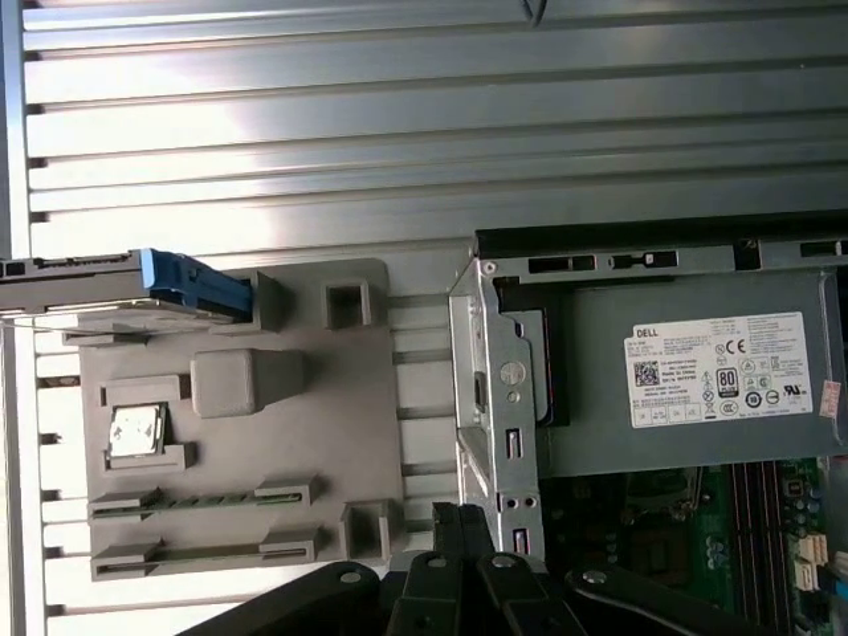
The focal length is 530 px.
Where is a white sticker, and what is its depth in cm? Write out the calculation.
Position in the image: (737, 367)
Edge pixels: (628, 377), (808, 361)
Apparent size = sqrt((808 - 628)**2 + (377 - 361)**2) = 181 px
Actual size ~ 7.7 cm
Depth = focal length * actual size / apparent size = 530 * 7.7 / 181 = 22.5 cm
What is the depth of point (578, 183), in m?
0.38
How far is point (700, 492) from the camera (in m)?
0.35
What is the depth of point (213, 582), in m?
0.36
